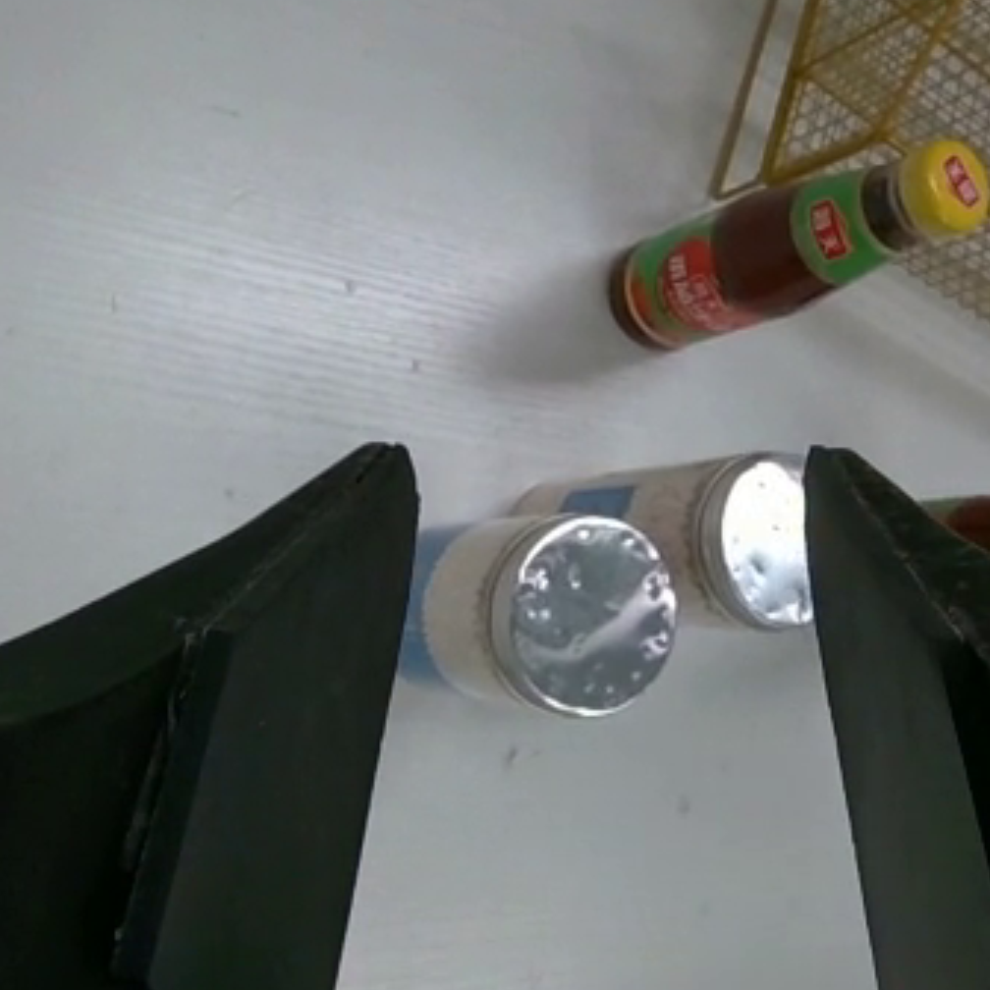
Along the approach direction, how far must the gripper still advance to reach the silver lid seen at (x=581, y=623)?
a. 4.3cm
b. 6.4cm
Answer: b
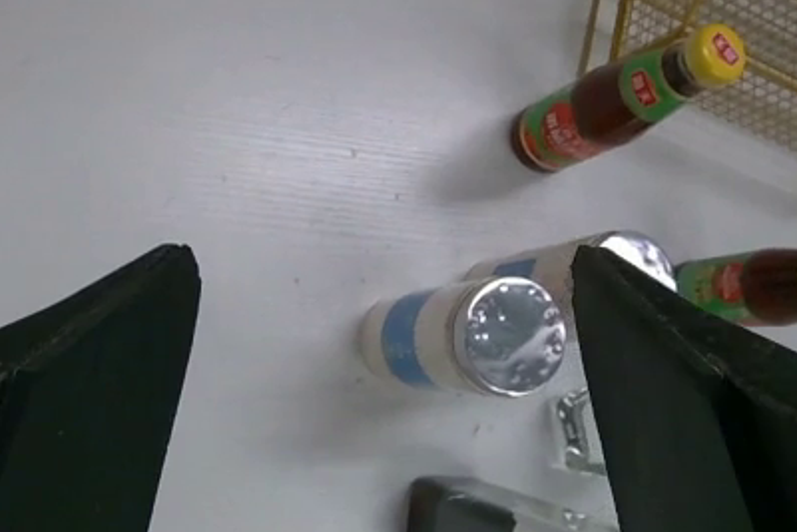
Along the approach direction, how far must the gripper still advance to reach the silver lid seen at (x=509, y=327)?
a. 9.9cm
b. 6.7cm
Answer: a
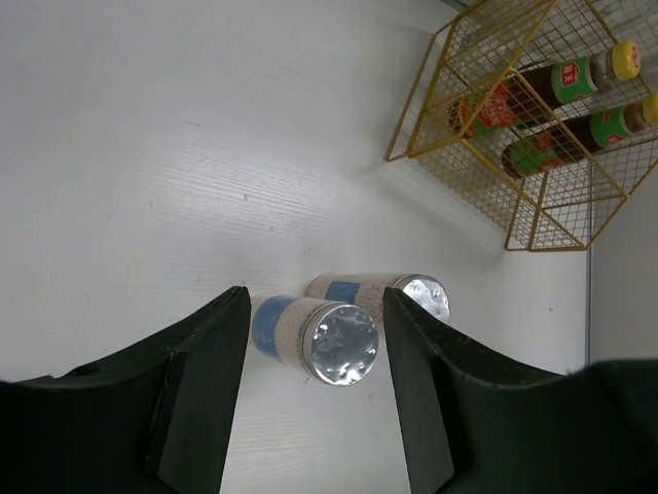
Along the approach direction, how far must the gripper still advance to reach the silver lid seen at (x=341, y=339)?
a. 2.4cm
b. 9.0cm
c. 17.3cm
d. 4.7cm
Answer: d
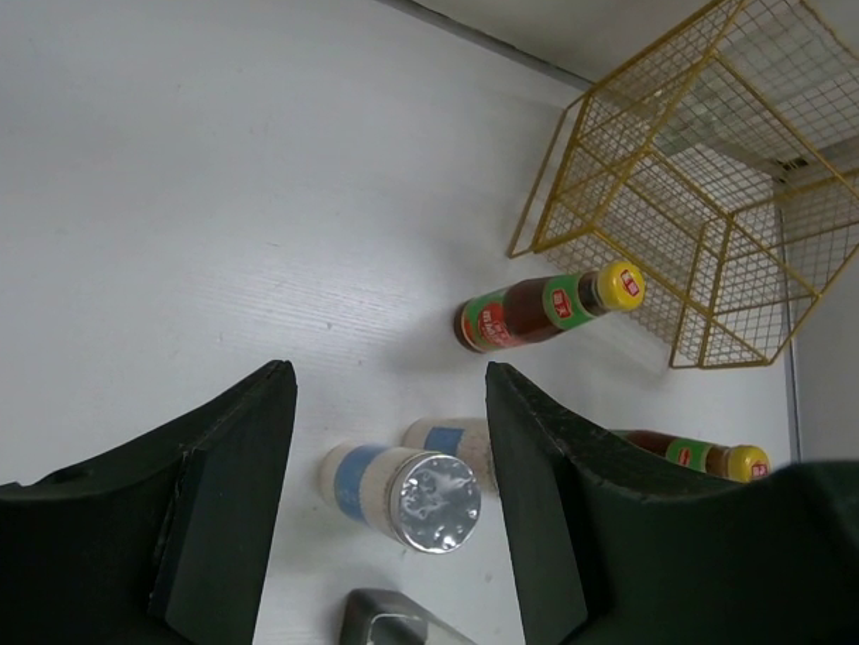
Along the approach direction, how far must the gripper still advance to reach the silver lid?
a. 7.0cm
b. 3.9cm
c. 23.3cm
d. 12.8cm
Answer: b
